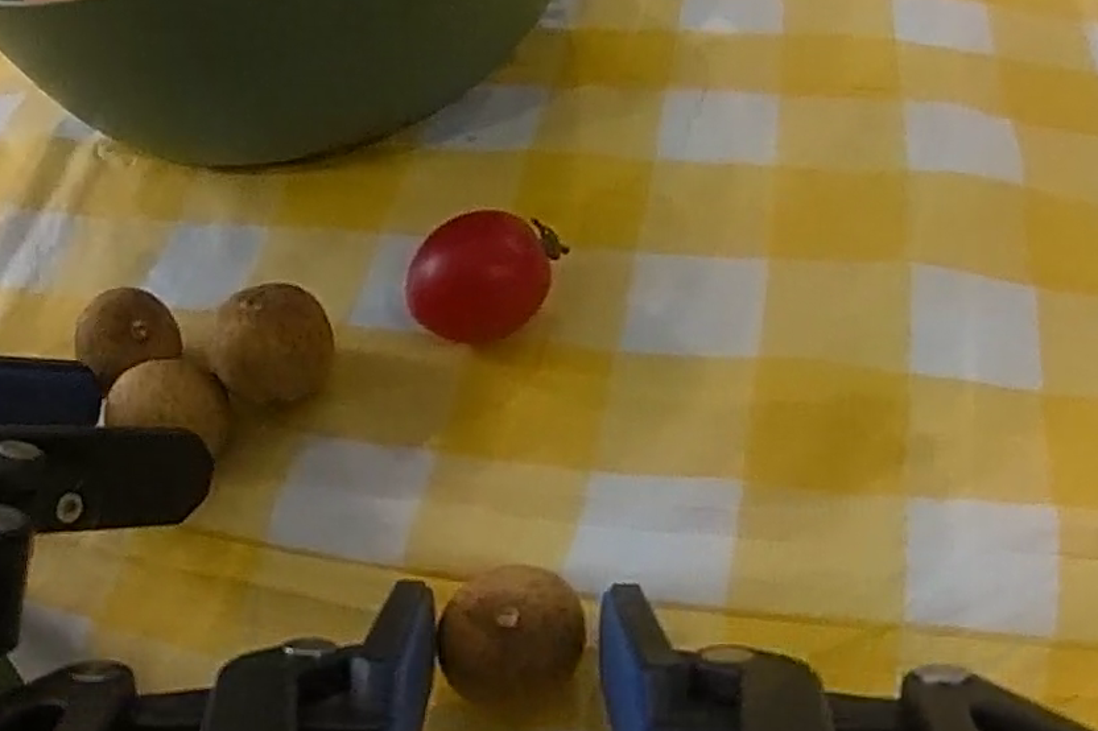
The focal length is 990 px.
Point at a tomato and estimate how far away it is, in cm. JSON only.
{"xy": [479, 273], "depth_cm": 20.3}
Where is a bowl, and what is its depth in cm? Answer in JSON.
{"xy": [325, 41], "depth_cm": 20.4}
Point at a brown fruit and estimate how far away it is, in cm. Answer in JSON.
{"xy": [516, 624], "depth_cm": 14.6}
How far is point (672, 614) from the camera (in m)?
0.174
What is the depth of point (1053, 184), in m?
0.217
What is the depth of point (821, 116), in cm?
24.0
